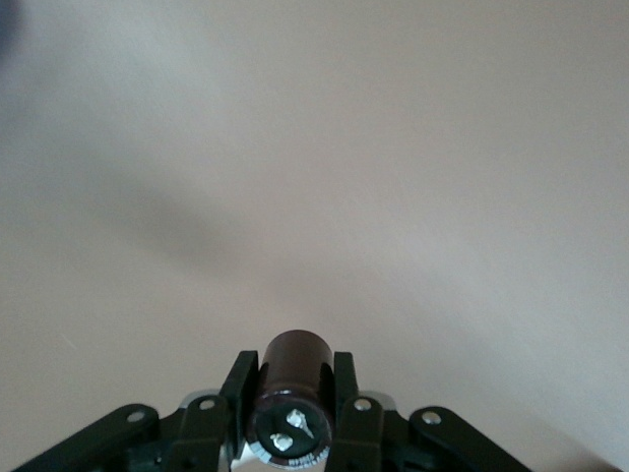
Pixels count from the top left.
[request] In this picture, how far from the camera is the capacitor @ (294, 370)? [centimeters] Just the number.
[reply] 13.6
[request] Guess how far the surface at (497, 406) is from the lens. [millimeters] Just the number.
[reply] 309
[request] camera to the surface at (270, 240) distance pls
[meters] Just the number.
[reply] 0.281
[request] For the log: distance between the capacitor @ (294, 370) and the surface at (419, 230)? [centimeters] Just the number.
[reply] 18.0
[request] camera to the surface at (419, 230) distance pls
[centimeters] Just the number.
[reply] 28.7
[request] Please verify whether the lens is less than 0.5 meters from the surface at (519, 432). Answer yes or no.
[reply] yes
